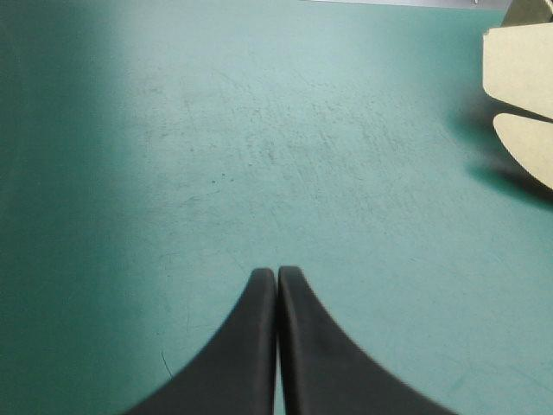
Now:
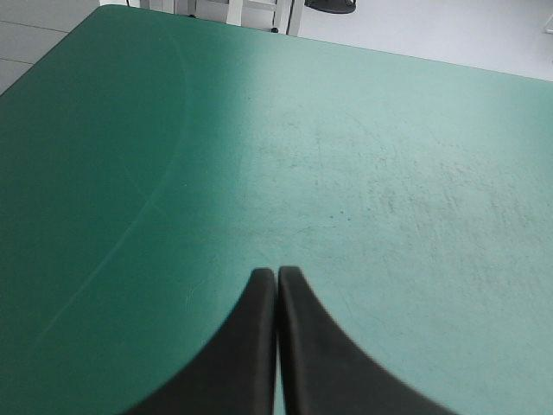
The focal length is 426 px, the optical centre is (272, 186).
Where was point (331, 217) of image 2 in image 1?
[213, 182]
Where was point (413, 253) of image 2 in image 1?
[299, 200]
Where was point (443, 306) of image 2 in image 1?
[333, 243]
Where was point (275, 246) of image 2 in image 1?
[157, 227]
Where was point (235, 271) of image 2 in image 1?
[116, 265]
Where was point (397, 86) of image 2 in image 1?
[260, 31]
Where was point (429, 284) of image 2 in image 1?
[318, 226]
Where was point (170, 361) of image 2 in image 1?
[55, 384]
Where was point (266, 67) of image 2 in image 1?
[115, 31]
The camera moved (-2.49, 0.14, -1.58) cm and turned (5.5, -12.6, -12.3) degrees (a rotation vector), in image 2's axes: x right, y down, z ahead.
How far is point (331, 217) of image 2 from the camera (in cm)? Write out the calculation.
Same point in image 1: (213, 182)
Lens distortion: small
With the camera's turn undone = (213, 182) rotated by (-5.5, 12.6, 12.3) degrees = (304, 220)
Parallax in x = 304 - 331 = -27 px
Pixels from centre = 304 - 272 = 32 px
Depth = (focal length * move right - pixels from centre * move ahead) / parallax = (426 * (-2.49) - 32 * (-1.58)) / (-27) = (-1060.74 - (-50.56)) / (-27) = -1010.18 / (-27) = 37.4 cm
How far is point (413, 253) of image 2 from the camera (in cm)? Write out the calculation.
Same point in image 1: (299, 200)
Lens distortion: small
With the camera's turn undone = (299, 200) rotated by (-5.5, 12.6, 12.3) degrees = (388, 258)
Parallax in x = 388 - 413 = -25 px
Pixels from centre = 388 - 272 = 116 px
Depth = (focal length * move right - pixels from centre * move ahead) / parallax = (426 * (-2.49) - 116 * (-1.58)) / (-25) = (-1060.74 - (-183.28)) / (-25) = -877.46 / (-25) = 35.1 cm
